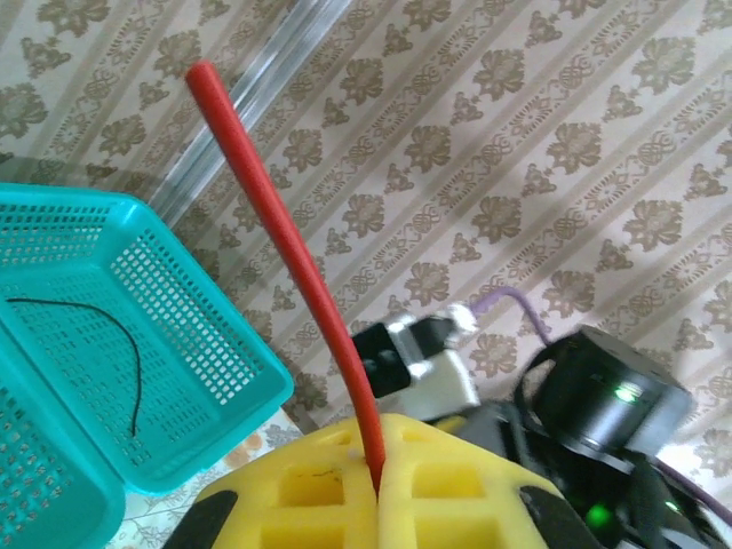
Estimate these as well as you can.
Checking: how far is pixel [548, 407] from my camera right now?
25.3 centimetres.
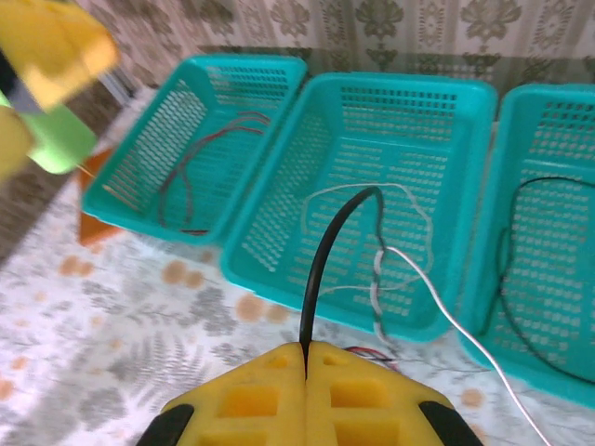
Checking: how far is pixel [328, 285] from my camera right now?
49.1 centimetres.
